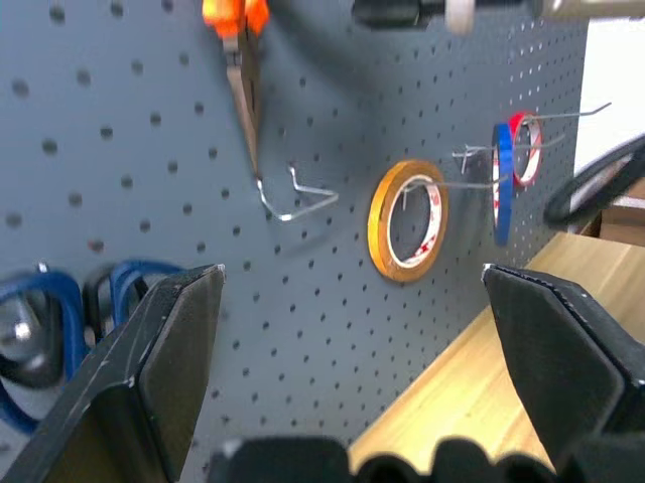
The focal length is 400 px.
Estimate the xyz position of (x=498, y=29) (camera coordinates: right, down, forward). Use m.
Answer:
(0.175, -0.214, 0.388)

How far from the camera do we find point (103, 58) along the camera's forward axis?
17.9 centimetres

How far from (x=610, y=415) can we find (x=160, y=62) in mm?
218

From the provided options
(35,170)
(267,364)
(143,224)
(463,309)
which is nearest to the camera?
(35,170)

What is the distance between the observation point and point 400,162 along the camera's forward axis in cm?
32.6

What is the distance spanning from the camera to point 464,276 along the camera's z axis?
17.80 inches

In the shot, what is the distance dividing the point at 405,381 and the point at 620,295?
31.5 centimetres

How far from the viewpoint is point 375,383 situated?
14.74 inches

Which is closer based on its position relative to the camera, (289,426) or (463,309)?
(289,426)

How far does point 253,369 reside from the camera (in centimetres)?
27.2

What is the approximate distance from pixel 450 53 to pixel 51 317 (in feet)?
1.15

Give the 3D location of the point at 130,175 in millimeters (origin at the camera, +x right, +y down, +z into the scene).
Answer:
(-95, -35, 196)

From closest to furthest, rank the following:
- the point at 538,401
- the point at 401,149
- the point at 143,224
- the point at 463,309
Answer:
the point at 538,401
the point at 143,224
the point at 401,149
the point at 463,309

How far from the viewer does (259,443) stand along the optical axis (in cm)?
4.9

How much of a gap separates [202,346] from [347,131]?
0.738ft

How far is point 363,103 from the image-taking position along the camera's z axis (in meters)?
0.29

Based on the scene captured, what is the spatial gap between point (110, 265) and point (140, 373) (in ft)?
0.52

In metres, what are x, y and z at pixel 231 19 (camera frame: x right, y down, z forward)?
(-0.042, -0.105, 0.182)

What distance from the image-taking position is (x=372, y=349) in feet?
1.18

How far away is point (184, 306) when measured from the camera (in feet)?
0.26

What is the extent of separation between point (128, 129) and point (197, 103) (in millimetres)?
38

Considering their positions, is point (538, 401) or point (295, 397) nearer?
point (538, 401)
